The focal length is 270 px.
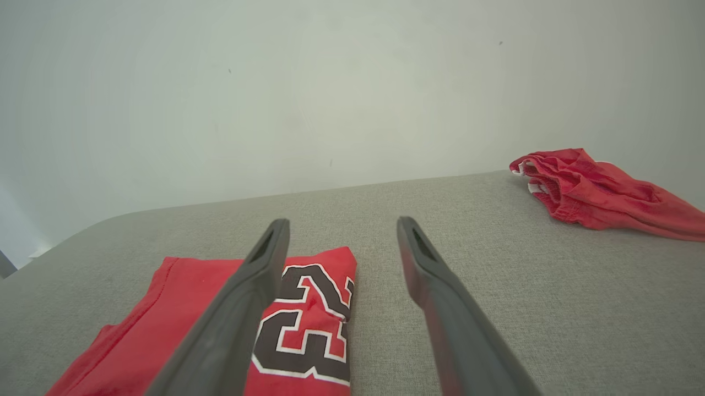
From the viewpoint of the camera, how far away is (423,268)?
0.083m

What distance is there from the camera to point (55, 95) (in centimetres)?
65.8

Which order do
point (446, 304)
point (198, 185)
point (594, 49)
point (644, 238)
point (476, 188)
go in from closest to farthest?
point (446, 304)
point (644, 238)
point (476, 188)
point (594, 49)
point (198, 185)

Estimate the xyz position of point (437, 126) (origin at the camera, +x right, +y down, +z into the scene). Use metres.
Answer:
(0.195, -0.208, 0.610)

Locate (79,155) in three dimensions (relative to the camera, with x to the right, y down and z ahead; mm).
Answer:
(-768, -176, 732)

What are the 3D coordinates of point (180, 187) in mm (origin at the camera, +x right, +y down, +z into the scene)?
(-480, -85, 751)

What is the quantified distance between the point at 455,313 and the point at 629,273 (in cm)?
27.5

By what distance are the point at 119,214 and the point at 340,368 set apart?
0.952 meters

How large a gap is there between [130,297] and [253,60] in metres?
0.524

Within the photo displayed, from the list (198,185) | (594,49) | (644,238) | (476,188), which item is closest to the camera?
(644,238)

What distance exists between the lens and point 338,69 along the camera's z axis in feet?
1.892

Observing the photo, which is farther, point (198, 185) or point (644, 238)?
point (198, 185)

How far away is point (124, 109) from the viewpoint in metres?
0.662

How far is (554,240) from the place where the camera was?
27.5 centimetres

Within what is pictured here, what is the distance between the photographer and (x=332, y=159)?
67.1cm

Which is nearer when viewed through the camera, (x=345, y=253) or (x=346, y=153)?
(x=345, y=253)

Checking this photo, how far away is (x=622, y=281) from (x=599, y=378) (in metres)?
0.105

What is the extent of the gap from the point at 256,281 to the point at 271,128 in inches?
25.15

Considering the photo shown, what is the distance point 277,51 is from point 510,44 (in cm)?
48.0

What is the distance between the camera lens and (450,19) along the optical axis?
20.28 inches

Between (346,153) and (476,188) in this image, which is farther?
(346,153)

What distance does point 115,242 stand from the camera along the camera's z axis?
0.436 meters

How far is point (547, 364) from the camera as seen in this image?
0.178 metres
